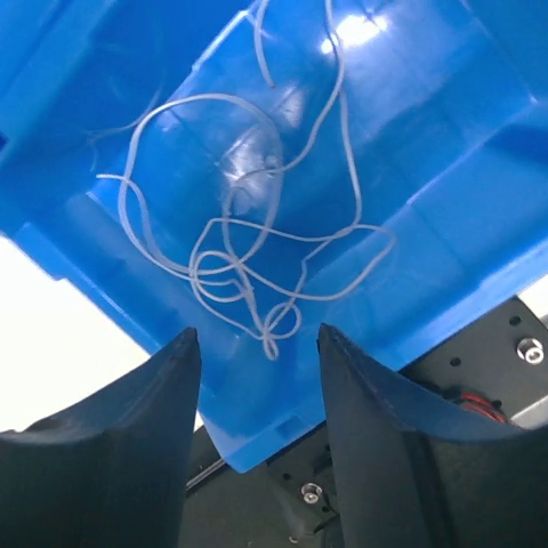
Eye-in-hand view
Question: How much reach is still needed along the approach axis to get level with the blue bin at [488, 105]? Roughly is fine.
Answer: 12 cm

Question: Is the blue bin left or right of the robot hand?
Answer: right

